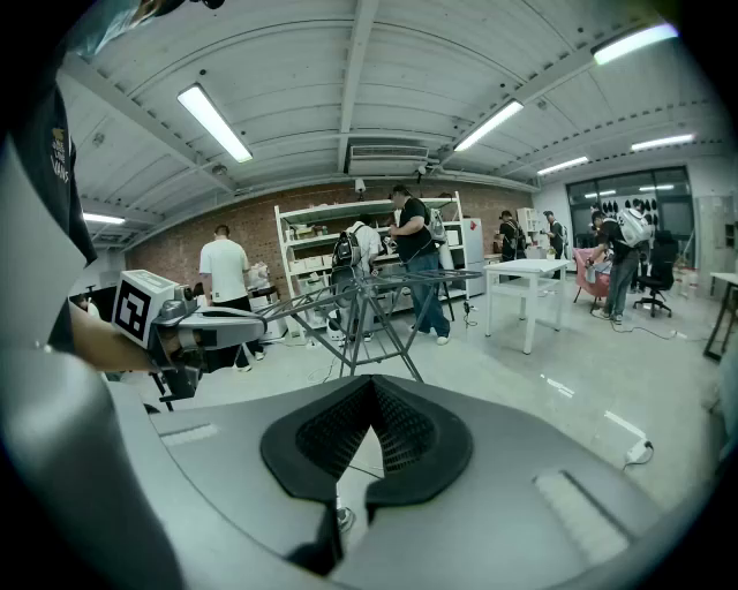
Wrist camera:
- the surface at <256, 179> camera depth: 2.5 metres
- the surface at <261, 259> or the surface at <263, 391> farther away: the surface at <261, 259>
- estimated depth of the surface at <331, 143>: 2.1 metres
